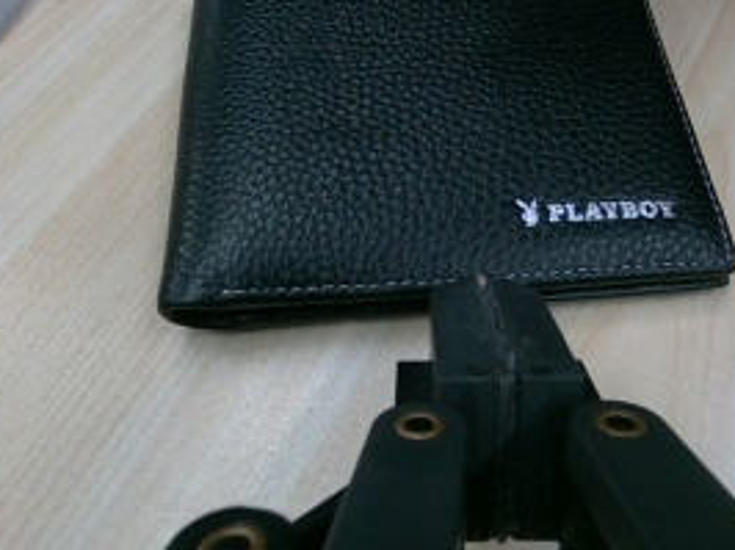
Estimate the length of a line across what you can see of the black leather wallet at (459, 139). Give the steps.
Actual size ≈ 11.3 cm
Endpoints: (180, 139), (694, 139)
Size in pixels = 694 - 180 = 514 px
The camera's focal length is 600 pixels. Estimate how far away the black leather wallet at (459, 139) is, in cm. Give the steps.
Depth = focal length * actual size / size in pixels = 600 * 11.3 / 514 = 13.2 cm
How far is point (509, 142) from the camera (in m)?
0.130
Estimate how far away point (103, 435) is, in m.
0.115
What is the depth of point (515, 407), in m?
0.074
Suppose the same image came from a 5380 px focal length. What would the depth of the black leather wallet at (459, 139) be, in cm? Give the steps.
Depth = focal length * actual size / size in pixels = 5380 * 11.3 / 514 = 118.3 cm
